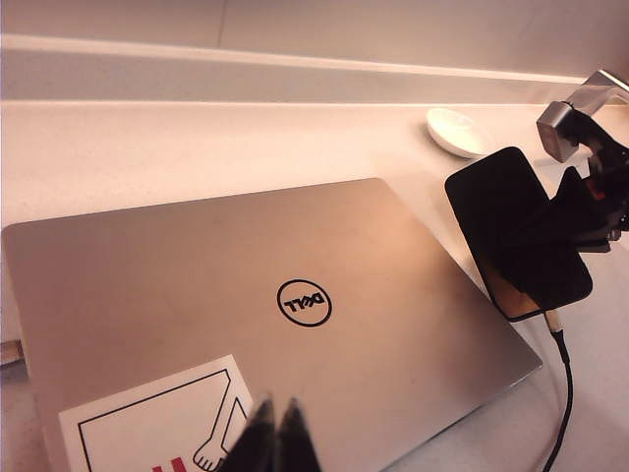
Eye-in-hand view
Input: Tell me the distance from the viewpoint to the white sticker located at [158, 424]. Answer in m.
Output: Roughly 0.225 metres.
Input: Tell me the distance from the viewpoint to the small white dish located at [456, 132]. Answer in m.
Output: Roughly 0.630 metres.
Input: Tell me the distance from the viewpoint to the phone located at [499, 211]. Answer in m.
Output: Roughly 0.395 metres.
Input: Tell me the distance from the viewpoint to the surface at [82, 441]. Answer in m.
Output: Roughly 0.209 metres.
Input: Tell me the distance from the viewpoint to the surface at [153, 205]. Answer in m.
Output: Roughly 0.325 metres.
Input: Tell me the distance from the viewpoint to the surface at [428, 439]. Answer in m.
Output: Roughly 0.272 metres.
